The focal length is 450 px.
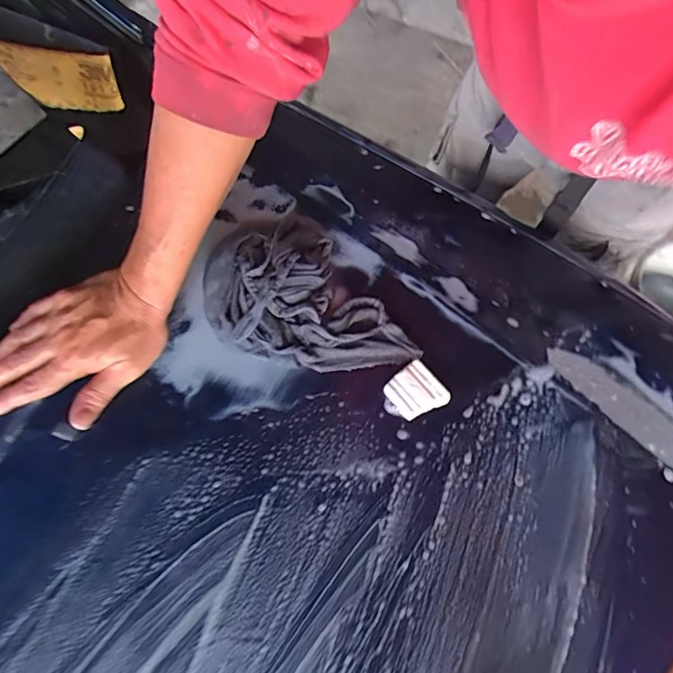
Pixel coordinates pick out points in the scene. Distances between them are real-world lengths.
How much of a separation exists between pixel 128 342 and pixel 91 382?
48 millimetres

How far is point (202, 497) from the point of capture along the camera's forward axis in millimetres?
398

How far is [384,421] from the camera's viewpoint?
44.7 centimetres

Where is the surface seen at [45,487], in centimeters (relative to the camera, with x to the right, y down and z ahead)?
(-24.7, 12.8, 38.0)

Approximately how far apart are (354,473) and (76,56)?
0.584 m

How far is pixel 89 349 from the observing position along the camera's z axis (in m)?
0.392

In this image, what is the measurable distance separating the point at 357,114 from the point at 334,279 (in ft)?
6.020

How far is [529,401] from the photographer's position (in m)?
0.490

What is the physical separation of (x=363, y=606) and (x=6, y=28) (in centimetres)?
69.6

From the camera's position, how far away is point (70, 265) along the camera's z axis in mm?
490

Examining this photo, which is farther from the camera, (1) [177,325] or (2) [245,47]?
(1) [177,325]

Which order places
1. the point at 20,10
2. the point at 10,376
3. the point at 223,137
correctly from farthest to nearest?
the point at 20,10, the point at 10,376, the point at 223,137

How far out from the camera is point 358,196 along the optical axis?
1.838 feet

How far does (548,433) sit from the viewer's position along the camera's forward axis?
48.1 cm

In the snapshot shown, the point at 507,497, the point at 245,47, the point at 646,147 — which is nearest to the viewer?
the point at 646,147

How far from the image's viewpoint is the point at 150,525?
1.263 ft

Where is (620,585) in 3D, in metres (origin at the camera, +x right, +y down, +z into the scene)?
(0.277, 0.244, 0.438)

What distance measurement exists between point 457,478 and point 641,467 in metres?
0.223

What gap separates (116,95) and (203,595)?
1.865 ft

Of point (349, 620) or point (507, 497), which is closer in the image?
point (349, 620)

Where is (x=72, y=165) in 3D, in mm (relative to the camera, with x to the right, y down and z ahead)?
(-263, -171, 448)

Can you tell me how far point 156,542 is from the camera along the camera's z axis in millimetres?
381
